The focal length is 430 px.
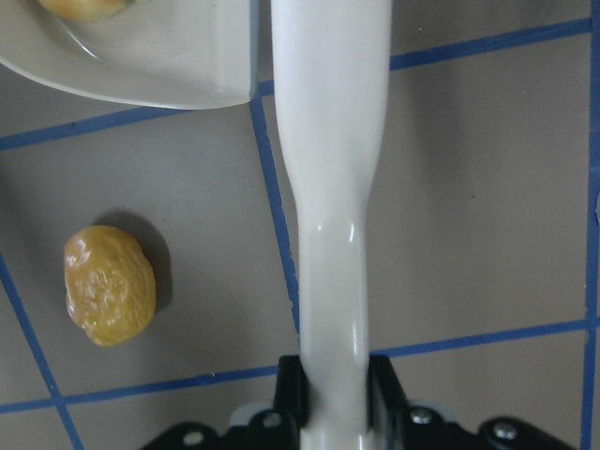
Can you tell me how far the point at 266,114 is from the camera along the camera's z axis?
0.32 m

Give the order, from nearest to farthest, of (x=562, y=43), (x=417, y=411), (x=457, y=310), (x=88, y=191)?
(x=417, y=411), (x=562, y=43), (x=88, y=191), (x=457, y=310)

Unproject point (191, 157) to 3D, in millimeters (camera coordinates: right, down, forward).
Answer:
(-87, -50, 331)

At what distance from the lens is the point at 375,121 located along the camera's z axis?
134mm

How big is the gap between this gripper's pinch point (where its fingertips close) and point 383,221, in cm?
20.1

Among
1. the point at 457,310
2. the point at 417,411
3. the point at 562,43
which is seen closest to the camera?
the point at 417,411

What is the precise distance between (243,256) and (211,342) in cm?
8.8

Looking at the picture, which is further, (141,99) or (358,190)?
(141,99)

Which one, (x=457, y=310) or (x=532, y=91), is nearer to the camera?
(x=532, y=91)

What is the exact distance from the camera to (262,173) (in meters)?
0.33

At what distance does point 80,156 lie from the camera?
13.06 inches

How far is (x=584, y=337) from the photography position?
1.228ft

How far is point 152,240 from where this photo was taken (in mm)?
353

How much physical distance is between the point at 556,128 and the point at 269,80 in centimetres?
21.4

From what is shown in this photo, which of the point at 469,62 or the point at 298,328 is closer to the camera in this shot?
the point at 469,62

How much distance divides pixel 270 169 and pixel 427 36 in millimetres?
147

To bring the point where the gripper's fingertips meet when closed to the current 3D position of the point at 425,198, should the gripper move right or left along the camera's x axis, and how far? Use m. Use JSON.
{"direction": "right", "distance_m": 0.083}

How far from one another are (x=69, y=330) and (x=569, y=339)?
1.435 ft

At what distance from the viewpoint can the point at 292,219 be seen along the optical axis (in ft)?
1.13

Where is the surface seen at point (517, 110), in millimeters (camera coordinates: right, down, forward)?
(155, -82, 316)

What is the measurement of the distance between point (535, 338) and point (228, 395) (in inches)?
10.95

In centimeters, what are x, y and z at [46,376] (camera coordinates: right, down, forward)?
(-23.9, 14.2, 39.7)

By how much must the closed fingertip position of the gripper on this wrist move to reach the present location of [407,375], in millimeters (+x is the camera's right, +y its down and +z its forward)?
(80, 77, 229)

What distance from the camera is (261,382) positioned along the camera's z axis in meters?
0.39

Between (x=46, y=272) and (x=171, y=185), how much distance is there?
0.14 meters

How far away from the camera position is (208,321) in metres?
0.38

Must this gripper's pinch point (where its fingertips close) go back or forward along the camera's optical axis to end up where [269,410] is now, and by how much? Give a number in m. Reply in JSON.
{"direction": "back", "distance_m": 0.044}
